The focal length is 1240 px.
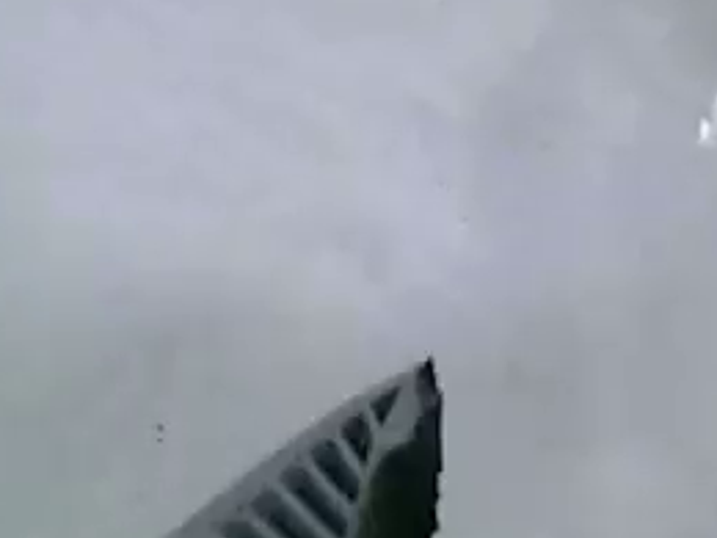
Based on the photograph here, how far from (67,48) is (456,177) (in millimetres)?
57

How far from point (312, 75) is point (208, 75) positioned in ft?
0.05

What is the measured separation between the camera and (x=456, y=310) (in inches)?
7.20

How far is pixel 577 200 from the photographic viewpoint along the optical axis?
0.564 feet

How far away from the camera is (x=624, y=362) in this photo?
0.18 meters

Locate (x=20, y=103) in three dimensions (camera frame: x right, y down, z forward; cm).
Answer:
(-4.7, -2.4, 18.5)

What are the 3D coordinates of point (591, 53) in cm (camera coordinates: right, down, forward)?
(3.1, -2.9, 16.3)

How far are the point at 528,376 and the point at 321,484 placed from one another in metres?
0.08

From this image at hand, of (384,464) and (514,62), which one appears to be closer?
(384,464)

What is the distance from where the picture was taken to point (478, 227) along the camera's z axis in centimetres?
17.7

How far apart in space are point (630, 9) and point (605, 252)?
3.5 cm

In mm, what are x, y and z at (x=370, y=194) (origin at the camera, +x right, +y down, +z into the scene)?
(2, -11, 179)

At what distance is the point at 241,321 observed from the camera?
7.54 inches

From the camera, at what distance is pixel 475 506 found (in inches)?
7.70

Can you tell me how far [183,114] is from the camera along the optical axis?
7.09 inches

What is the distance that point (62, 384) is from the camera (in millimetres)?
203

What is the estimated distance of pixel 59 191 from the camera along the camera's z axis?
0.622 feet

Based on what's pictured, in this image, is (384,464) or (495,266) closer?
(384,464)

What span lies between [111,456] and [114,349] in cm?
1.9

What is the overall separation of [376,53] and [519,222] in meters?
0.03
